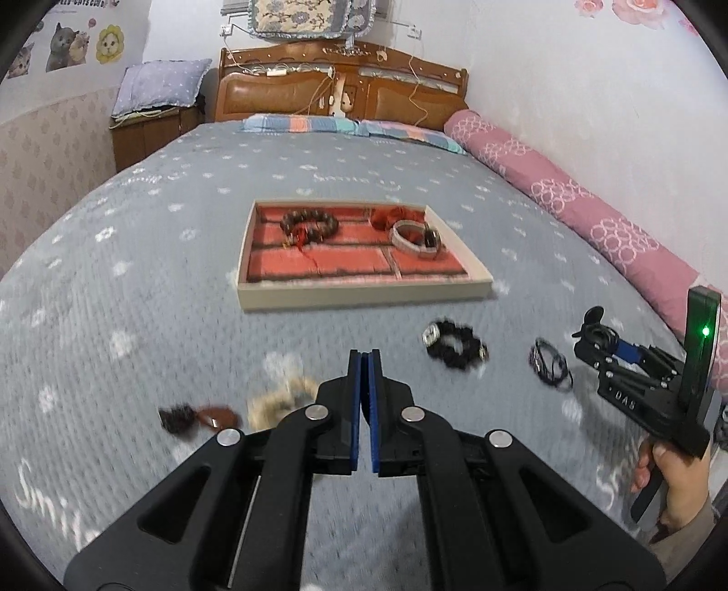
Seen from the camera, the surface at (465, 299) lies at a depth of 15 in.
The surface at (166, 461) has a depth from the camera of 6 in.
Of the pair the surface at (165, 129) and the surface at (442, 370), the one farther out is the surface at (165, 129).
Seen from the camera, the surface at (428, 174) lies further off than the surface at (157, 295) by about 24 in.
